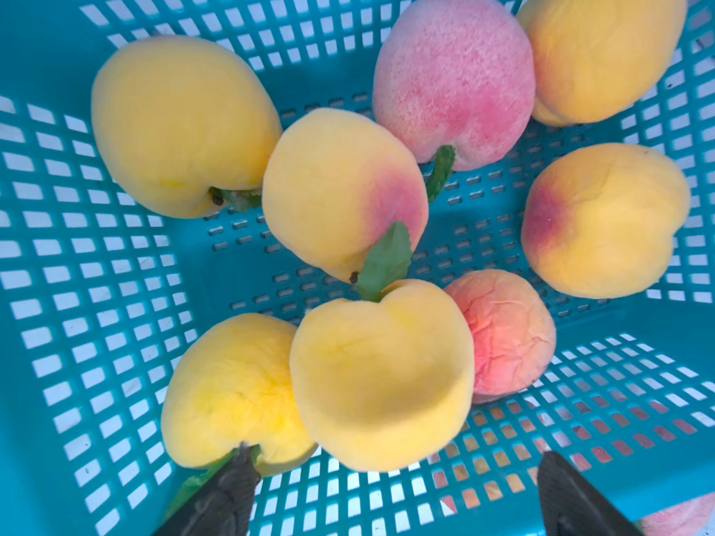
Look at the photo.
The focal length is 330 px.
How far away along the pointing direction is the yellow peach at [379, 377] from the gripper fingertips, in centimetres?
2.3 cm
